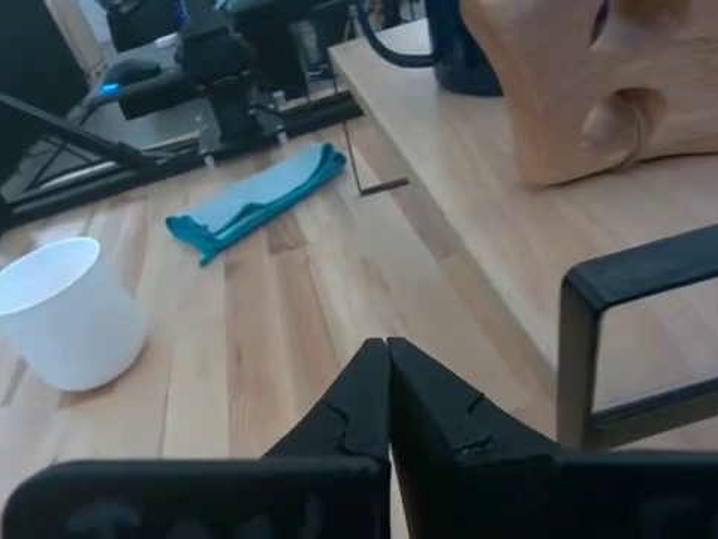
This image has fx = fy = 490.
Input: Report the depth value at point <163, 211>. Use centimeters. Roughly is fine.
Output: Approximately 58 centimeters
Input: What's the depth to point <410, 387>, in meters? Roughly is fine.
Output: Approximately 0.08 meters
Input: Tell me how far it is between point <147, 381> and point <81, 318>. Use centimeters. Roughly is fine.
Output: Approximately 7 centimeters
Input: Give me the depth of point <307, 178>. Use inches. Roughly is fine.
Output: Approximately 21 inches
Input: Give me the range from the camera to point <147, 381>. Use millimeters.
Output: Approximately 349 millimeters
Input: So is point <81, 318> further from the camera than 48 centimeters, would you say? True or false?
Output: False
